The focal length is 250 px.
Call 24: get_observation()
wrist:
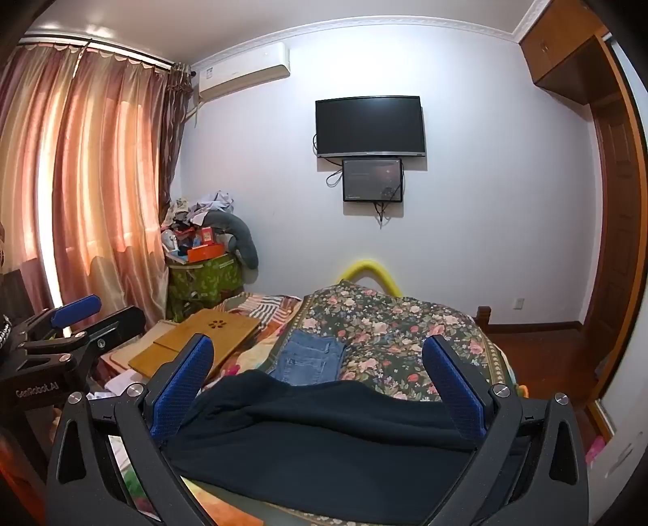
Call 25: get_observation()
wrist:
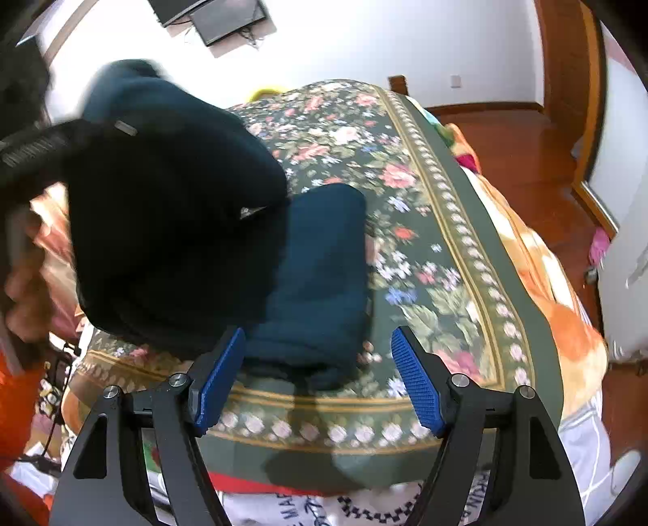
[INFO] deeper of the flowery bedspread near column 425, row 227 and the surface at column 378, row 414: The flowery bedspread near column 425, row 227.
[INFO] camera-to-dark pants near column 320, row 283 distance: 0.6 feet.
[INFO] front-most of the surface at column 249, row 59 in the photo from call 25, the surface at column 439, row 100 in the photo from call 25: The surface at column 249, row 59 in the photo from call 25.
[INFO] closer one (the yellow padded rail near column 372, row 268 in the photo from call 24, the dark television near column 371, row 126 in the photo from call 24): The dark television.
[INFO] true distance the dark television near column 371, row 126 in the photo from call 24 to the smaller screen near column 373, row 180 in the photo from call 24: 1.3 feet.
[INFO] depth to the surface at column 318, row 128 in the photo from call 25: 1.4 feet.
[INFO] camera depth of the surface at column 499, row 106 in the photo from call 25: 4.0 feet.
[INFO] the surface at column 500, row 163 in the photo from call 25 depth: 3.1 feet.
